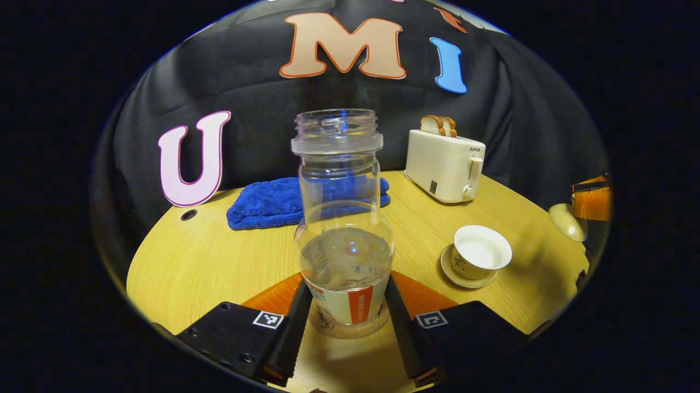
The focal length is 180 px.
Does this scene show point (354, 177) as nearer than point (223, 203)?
Yes

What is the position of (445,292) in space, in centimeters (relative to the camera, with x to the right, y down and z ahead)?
(10.9, 12.1, 15.1)

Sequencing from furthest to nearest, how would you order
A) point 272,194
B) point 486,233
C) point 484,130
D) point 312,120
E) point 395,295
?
point 484,130 → point 272,194 → point 486,233 → point 395,295 → point 312,120

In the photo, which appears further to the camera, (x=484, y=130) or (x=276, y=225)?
(x=484, y=130)

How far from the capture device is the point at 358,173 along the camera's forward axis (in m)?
0.077

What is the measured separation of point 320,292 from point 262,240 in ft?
0.612

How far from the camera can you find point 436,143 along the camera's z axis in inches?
12.60

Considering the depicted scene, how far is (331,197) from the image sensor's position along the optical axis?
0.080 meters

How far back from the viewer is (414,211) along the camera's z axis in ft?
1.060

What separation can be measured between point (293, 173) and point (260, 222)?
242 millimetres

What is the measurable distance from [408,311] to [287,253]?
0.615ft

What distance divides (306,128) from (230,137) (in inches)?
17.11

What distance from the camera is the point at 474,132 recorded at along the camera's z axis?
523mm

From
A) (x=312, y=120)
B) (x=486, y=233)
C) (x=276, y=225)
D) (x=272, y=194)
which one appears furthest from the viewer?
(x=272, y=194)

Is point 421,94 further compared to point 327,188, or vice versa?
point 421,94

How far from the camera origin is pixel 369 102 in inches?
16.23

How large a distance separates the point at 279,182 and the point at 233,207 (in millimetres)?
139

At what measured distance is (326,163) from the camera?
0.072 m

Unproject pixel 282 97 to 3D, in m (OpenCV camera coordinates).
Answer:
(-0.167, -0.284, 0.342)

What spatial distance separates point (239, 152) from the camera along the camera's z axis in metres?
0.387

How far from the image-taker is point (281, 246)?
232 mm

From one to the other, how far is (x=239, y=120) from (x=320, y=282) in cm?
46.0

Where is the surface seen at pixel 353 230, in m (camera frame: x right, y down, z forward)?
(0.002, 0.018, 0.087)
